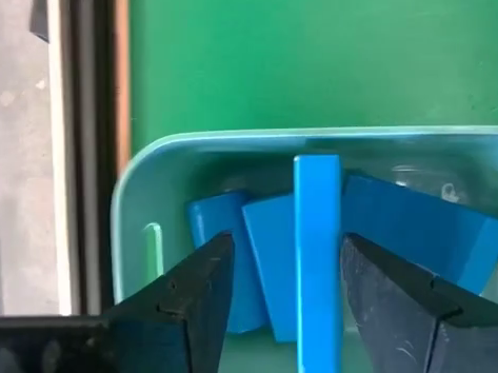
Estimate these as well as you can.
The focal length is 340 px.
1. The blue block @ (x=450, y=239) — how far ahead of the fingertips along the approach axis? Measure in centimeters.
1.6cm
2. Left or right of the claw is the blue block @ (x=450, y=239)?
Right
